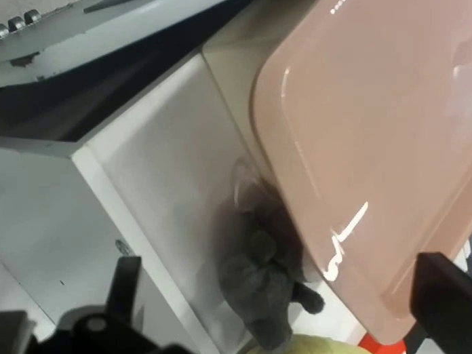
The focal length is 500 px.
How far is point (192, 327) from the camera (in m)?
0.23
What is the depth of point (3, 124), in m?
0.29
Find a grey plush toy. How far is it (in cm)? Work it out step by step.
Position in the image: (261, 279)
Edges: (225, 297), (301, 263)
Span in the image = sqrt((301 - 225)**2 + (297 - 263)**2) = 83 px
Actual span ~ 3.8 cm
Distance from the camera = focal length * actual span / span in the image = 500 * 3.8 / 83 = 22.9 cm
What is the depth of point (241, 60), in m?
0.20
